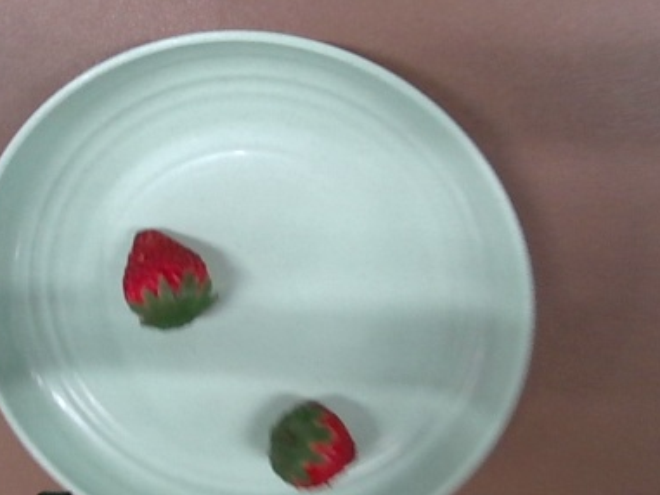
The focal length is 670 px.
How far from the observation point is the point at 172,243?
23.9 cm

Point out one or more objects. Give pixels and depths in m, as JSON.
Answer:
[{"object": "plate", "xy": [449, 172], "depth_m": 0.226}]

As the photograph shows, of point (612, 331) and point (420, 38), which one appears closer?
point (420, 38)

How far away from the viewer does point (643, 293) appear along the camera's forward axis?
0.254 meters

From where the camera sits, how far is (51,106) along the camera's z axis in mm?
215

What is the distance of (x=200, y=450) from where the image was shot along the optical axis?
0.896 feet

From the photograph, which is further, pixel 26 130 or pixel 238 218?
pixel 238 218

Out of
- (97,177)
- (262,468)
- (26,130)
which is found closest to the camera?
(26,130)

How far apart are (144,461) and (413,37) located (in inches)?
7.65

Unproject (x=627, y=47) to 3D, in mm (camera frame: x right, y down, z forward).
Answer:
(100, -67, 230)

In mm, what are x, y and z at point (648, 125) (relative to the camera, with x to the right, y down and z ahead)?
(111, -42, 237)

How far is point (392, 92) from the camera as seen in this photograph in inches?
8.36

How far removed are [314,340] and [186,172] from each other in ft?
0.261

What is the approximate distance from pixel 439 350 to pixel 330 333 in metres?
0.042

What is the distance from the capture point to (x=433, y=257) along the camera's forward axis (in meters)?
0.244

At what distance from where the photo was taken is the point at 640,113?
236 mm

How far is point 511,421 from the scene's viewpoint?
271 mm

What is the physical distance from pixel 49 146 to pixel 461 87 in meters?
0.142
